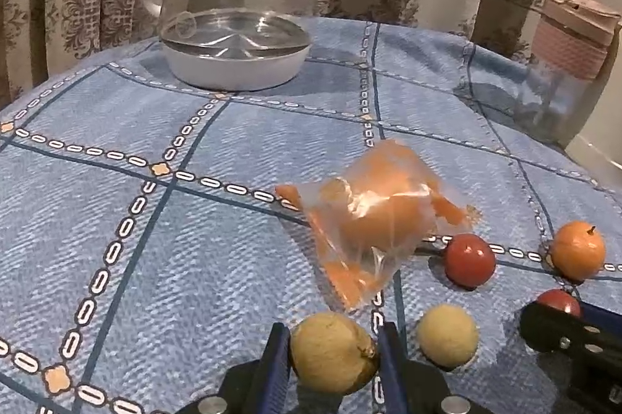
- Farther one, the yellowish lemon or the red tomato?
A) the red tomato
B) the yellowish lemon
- A)
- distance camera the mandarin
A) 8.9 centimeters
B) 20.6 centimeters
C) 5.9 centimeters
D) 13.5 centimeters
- B)
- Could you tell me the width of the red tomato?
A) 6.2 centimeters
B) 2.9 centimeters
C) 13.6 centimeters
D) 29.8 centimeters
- B)
